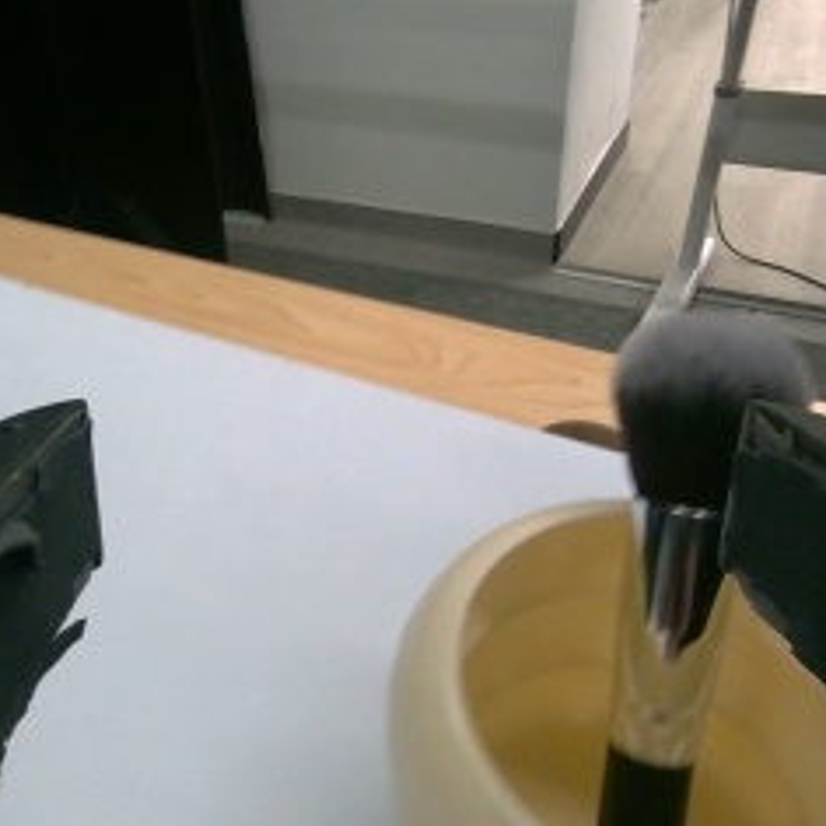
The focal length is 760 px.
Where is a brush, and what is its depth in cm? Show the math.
Location: (701, 362)
Edges: (700, 733), (714, 316)
Span in pixels = √((714 − 700)² + (733 − 316)²) = 417 px
Actual span ≈ 8.3 cm
Depth = focal length × actual span / span in pixels = 760 × 8.3 / 417 = 15.1 cm
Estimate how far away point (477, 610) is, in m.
0.167
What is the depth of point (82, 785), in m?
0.228
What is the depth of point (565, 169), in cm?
167.2
